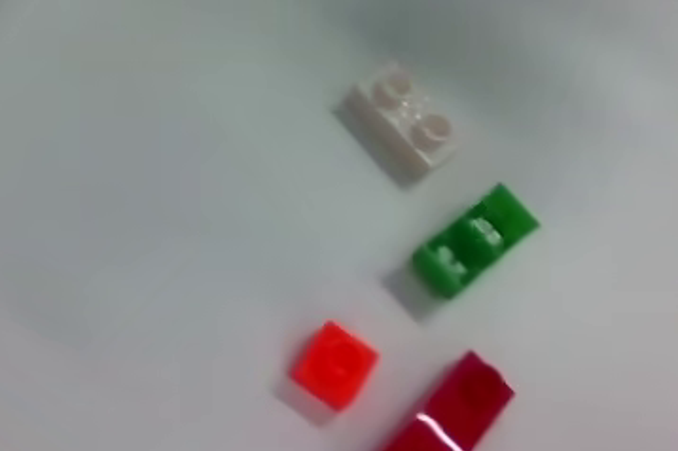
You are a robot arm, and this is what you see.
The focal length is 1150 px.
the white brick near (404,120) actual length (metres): 0.03
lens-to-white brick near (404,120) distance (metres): 0.32
